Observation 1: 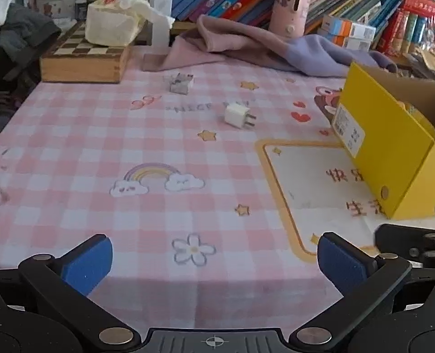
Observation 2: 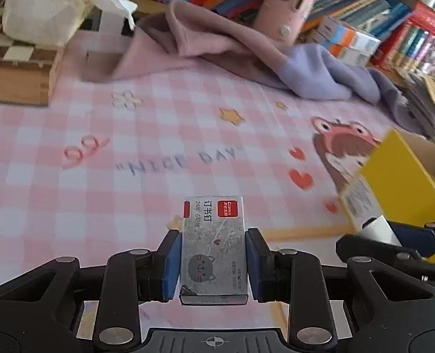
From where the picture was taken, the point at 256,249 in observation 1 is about 31.9cm away.
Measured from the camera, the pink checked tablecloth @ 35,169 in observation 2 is 28.3cm away.
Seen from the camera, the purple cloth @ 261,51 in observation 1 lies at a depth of 68.5cm.
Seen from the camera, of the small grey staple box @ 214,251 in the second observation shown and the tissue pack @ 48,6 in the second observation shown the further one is the tissue pack.
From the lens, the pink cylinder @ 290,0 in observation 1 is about 67.7cm away.
